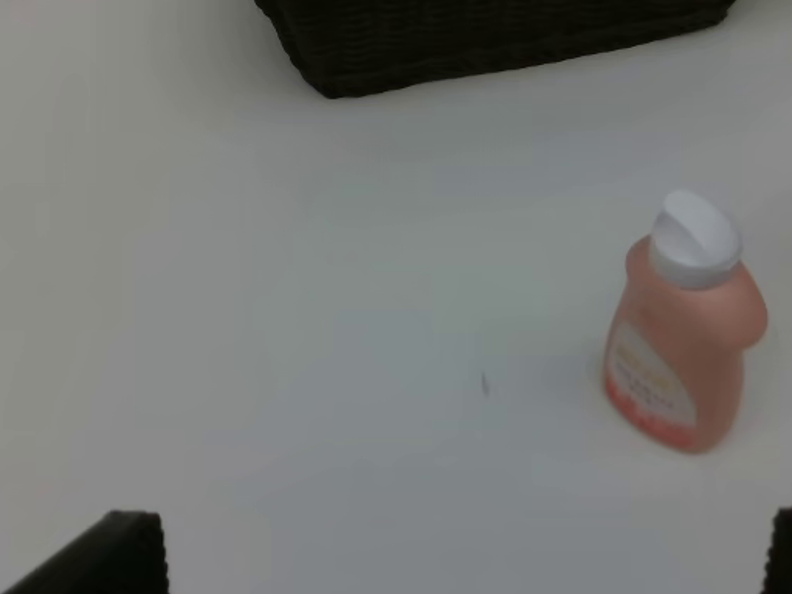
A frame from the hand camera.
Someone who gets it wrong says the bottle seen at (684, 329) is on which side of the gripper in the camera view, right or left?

Left

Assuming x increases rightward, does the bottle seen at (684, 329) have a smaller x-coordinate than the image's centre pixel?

No

